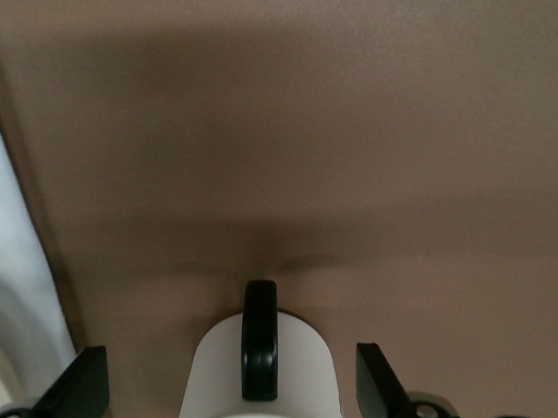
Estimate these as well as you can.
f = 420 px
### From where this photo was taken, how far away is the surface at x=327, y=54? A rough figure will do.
Approx. 0.20 m

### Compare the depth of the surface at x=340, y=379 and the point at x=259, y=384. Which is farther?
The surface at x=340, y=379

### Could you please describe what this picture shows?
A plain brown surface with soft shadows fills most of the view, with a white rounded piece bearing a black strip at the bottom, dark gripper parts along the lower edge, and something pale at the left edge.

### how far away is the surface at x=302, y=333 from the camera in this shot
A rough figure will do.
Approx. 0.25 m

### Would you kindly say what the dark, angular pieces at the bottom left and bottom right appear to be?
They appear to be parts of the gripper that carries the camera.

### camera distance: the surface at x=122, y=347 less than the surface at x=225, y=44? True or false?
False

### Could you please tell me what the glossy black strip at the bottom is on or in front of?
It is on or in front of the white rounded piece.

